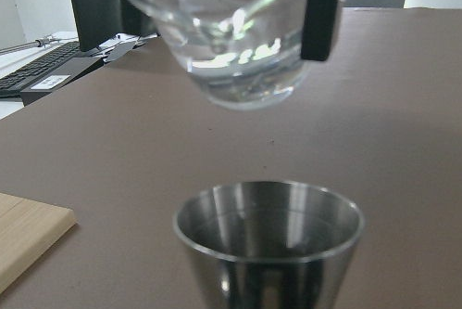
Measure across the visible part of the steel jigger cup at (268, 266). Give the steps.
Actual span ≈ 3.7 cm
Edges: (192, 266), (346, 266)
Span in pixels = 346 - 192 = 154 px
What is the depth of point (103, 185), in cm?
49.4
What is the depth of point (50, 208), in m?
0.43
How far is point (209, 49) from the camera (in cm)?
10.8
